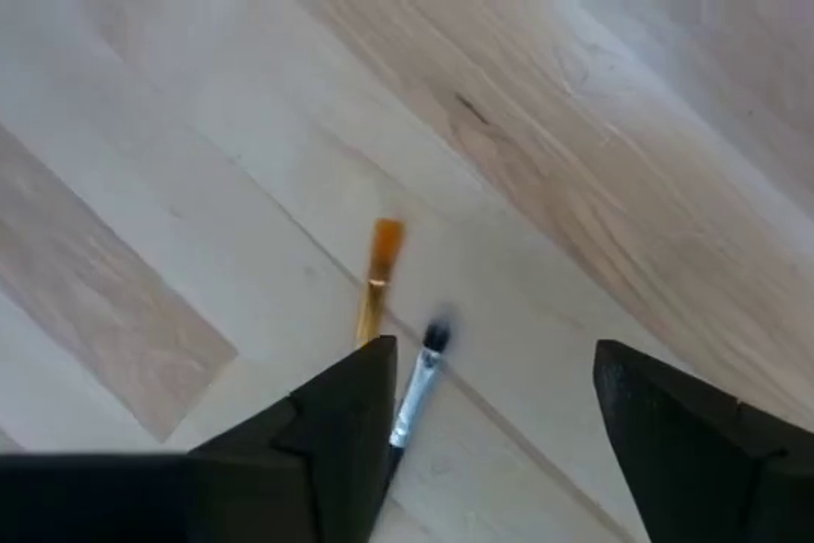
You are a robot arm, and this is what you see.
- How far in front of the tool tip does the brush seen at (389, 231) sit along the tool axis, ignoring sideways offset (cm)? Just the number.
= 3.3
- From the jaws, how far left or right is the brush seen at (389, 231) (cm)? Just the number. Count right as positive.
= -2.8
